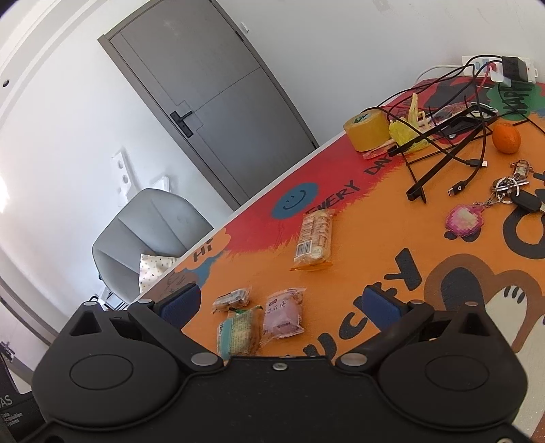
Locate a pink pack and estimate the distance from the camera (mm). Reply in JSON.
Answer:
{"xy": [283, 314], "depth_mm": 232}

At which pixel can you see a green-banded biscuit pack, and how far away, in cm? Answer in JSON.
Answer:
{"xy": [237, 332], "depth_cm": 25.4}

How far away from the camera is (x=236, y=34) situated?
1.493 meters

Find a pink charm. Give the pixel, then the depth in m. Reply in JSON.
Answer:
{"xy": [465, 219], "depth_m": 0.206}

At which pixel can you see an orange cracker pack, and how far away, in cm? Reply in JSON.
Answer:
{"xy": [315, 240], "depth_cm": 29.2}

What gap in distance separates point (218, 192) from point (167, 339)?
1.956 metres

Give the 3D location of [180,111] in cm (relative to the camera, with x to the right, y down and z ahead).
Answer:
(-72.5, -82.6, 162.0)

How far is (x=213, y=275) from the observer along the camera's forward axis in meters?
0.418

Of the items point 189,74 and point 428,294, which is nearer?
point 428,294

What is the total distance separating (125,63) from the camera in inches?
52.19

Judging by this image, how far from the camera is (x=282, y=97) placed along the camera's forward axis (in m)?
1.798

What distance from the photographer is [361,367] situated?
5.3 centimetres

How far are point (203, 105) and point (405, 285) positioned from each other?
184.7 centimetres

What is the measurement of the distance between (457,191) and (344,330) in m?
0.197

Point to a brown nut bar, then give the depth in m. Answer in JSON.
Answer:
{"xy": [232, 299], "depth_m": 0.305}

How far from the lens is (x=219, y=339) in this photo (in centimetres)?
26.2

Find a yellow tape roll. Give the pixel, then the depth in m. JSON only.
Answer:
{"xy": [366, 131], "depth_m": 0.397}

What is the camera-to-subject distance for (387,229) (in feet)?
0.886

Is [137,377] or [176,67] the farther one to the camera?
[176,67]

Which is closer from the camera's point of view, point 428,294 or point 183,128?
point 428,294

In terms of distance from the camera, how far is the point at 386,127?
396mm

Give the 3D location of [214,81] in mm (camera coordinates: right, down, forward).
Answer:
(-483, -1044, 1608)

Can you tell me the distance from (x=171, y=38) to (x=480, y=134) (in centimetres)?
197.3
